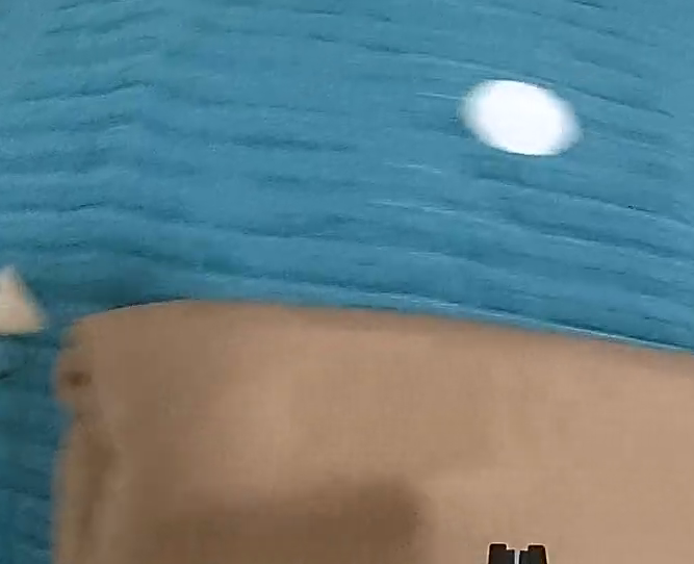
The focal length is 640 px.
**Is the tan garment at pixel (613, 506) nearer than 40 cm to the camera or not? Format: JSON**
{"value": true}

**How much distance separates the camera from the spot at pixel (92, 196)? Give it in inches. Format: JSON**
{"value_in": 10}

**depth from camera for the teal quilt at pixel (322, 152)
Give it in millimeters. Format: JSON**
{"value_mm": 256}

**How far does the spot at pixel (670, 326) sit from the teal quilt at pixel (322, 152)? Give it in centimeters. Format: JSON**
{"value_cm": 16}

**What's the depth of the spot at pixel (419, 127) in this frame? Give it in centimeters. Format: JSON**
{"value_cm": 26}

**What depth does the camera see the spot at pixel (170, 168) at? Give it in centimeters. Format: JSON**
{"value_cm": 25}

